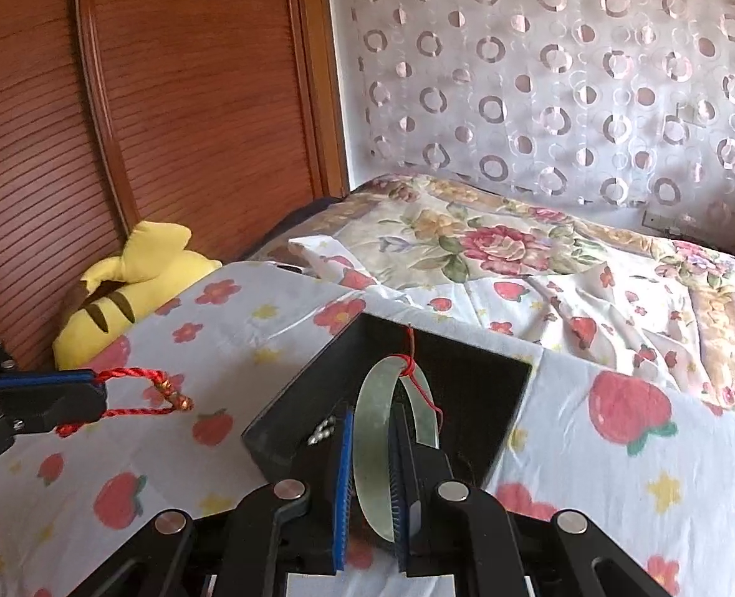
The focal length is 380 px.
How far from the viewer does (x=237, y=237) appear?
109.0cm

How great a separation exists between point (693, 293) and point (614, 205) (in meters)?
1.05

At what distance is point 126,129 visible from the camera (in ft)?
2.26

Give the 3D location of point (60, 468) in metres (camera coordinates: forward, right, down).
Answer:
(0.231, -0.271, 0.144)

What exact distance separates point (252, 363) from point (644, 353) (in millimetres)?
689

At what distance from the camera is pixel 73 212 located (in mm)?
657

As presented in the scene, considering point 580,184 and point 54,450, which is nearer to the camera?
point 54,450

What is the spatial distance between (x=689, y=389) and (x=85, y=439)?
839 millimetres

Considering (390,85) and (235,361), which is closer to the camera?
(235,361)

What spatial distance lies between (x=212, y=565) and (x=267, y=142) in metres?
1.19

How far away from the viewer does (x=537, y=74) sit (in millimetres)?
1482

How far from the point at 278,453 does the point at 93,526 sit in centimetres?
16.5

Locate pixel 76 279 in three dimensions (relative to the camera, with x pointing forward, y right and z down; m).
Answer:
(0.697, -0.668, -0.055)

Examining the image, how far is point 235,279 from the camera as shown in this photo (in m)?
0.46

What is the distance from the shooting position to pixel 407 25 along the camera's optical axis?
164.6 centimetres

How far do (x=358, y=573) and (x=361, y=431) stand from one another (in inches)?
4.92

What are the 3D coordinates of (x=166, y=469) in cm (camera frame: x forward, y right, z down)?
(23.8, -15.1, 12.5)

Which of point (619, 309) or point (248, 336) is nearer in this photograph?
point (248, 336)

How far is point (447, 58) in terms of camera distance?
166.0 centimetres

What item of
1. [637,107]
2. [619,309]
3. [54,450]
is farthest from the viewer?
[637,107]

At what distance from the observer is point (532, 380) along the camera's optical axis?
27.8 cm

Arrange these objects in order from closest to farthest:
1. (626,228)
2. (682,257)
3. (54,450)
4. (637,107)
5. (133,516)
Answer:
1. (133,516)
2. (54,450)
3. (682,257)
4. (637,107)
5. (626,228)

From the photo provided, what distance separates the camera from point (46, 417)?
0.327 feet
